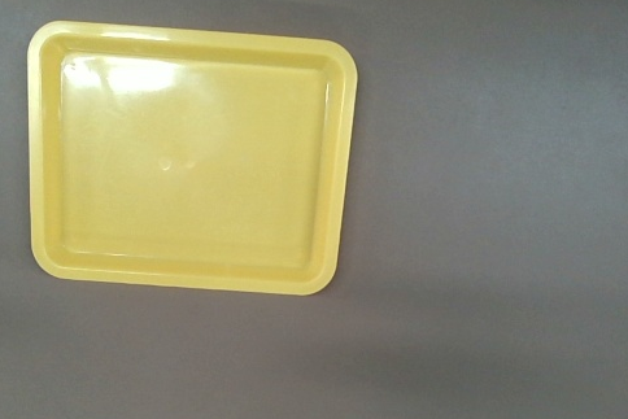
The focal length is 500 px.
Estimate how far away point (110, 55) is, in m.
0.529
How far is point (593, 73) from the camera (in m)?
0.530
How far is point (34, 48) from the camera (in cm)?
50.0
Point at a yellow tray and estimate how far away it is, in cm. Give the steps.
Position in the image: (191, 148)
Endpoints: (30, 147), (346, 169)
Apparent size = sqrt((346 - 30)^2 + (169 - 147)^2) = 317 px
True size ≈ 33.3 cm
Depth = focal length * true size / apparent size = 500 * 33.3 / 317 = 52.5 cm
